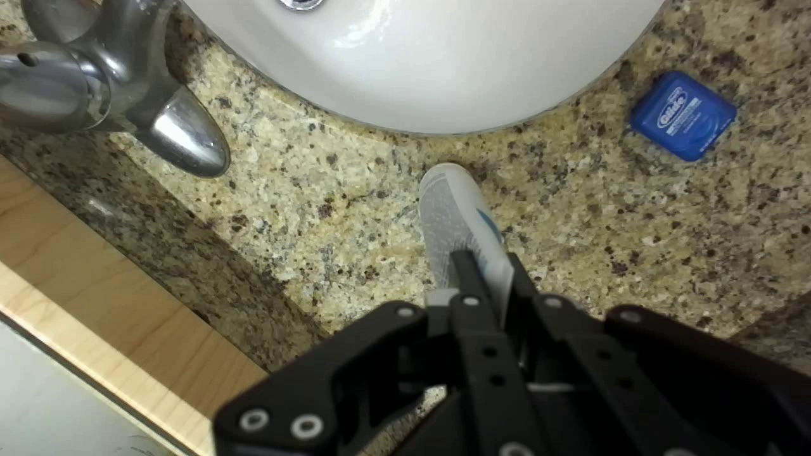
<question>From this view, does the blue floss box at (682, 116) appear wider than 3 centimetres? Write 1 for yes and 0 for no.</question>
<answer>1</answer>
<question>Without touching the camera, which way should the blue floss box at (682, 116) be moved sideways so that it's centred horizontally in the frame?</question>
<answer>Left</answer>
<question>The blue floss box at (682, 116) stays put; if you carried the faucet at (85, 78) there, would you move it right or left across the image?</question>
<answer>Right</answer>
